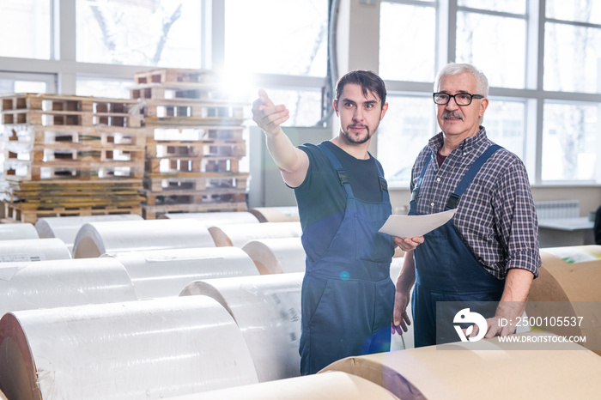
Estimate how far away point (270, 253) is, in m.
3.818
